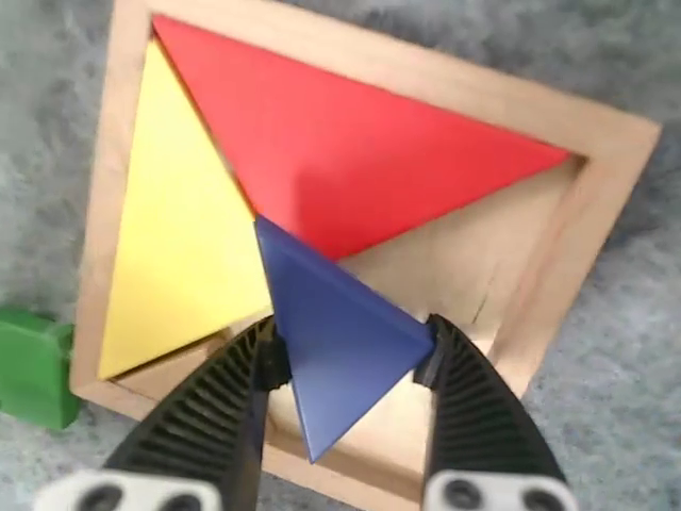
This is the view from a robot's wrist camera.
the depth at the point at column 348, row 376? About 110 mm
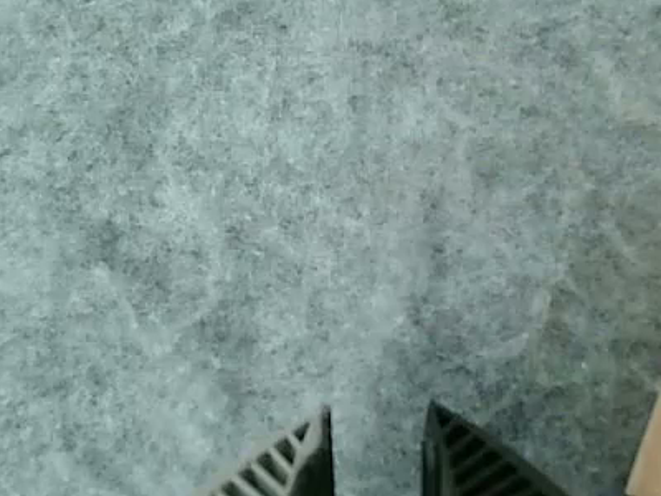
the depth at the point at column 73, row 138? About 184 mm
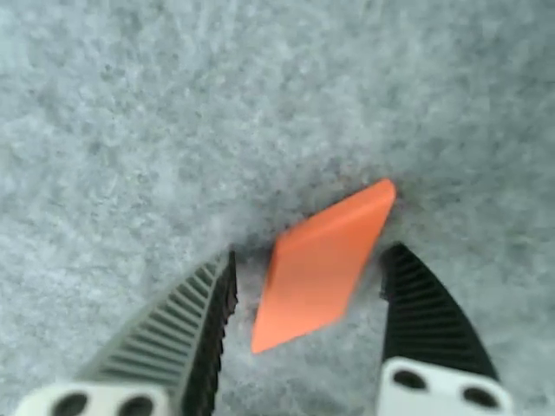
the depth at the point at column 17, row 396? About 172 mm
